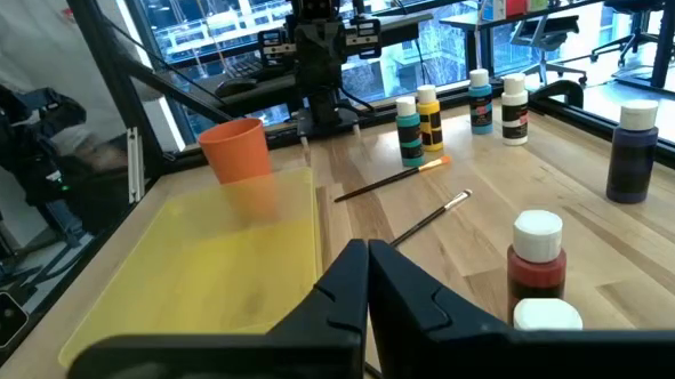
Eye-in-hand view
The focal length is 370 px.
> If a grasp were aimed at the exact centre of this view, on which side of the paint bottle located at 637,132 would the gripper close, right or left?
Left
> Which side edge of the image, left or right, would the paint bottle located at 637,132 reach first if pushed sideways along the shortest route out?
Right
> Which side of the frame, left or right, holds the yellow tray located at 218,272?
Left
